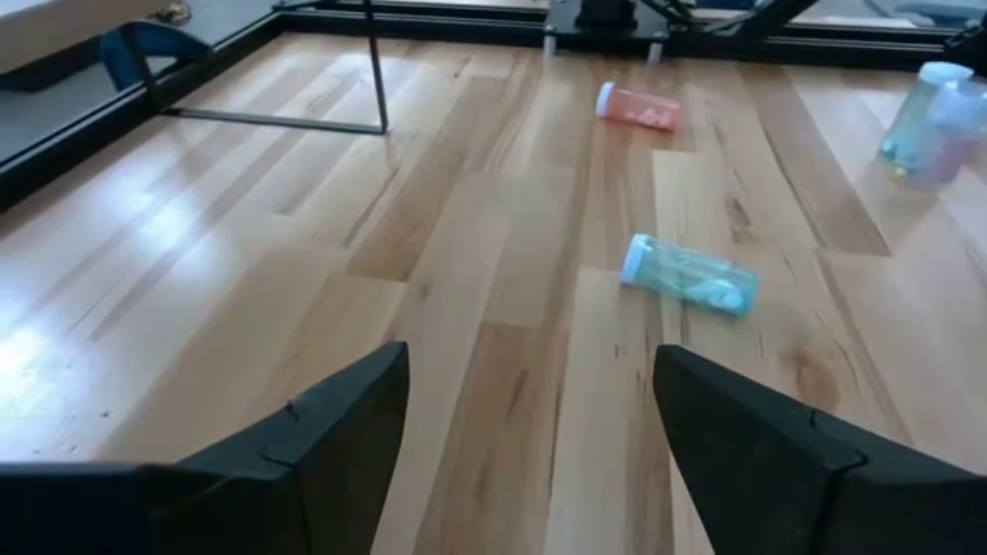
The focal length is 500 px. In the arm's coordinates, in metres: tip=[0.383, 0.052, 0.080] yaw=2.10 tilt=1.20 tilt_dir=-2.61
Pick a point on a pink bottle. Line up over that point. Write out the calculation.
Pink bottle: pixel (650, 110)
Going straight down, the gripper lands at: (530, 544)
Gap right in the image ~ 0.108 m
Gap up in the image ~ 0.310 m
Image right, in the arm's axes = (cos(yaw), sin(yaw)) = (cos(2.10), sin(2.10)) = (-0.505, 0.863)
Image up, in the arm's axes = (-sin(yaw), cos(yaw)) = (-0.863, -0.505)
Move = gap right * image right + gap up * image up = 0.108 * (-0.505, 0.863) + 0.310 * (-0.863, -0.505) = (-0.322, -0.063) m
Target = tip + move = (0.383, 0.052) + (-0.322, -0.063) = (0.061, -0.011) m
Distance to move = sqrt((-0.322)**2 + (-0.063)**2) = 0.328 m
Lined up to begin with (within 0.02 m)? 0.328 >= 0.02, so no
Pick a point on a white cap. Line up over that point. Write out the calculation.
White cap: pixel (608, 85)
Going straight down, the gripper lands at: (530, 544)
Gap right in the image ~ 0.077 m
Gap up in the image ~ 0.326 m
Image right, in the arm's axes = (cos(yaw), sin(yaw)) = (cos(2.10), sin(2.10)) = (-0.505, 0.863)
Image up, in the arm's axes = (-sin(yaw), cos(yaw)) = (-0.863, -0.505)
Move = gap right * image right + gap up * image up = 0.077 * (-0.505, 0.863) + 0.326 * (-0.863, -0.505) = (-0.320, -0.098) m
Target = tip + move = (0.383, 0.052) + (-0.320, -0.098) = (0.063, -0.046) m
Distance to move = sqrt((-0.320)**2 + (-0.098)**2) = 0.335 m
Lined up to begin with (within 0.02 m)? 0.335 >= 0.02, so no
